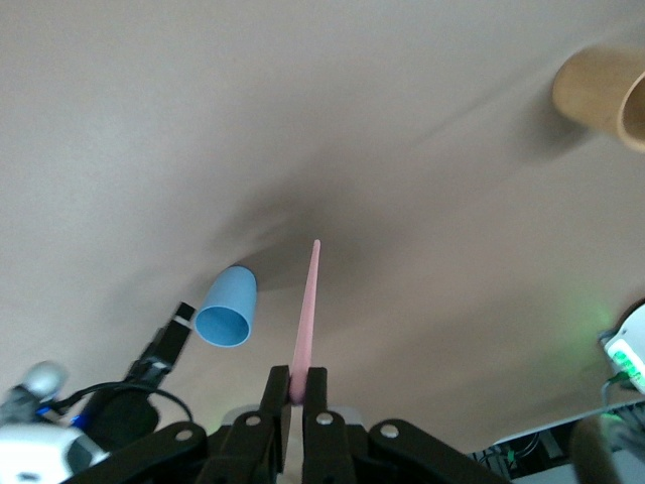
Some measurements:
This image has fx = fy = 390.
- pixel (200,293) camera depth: 627 mm
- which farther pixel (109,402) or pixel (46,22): pixel (46,22)
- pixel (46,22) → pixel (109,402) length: 415 mm
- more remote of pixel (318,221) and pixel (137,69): pixel (318,221)
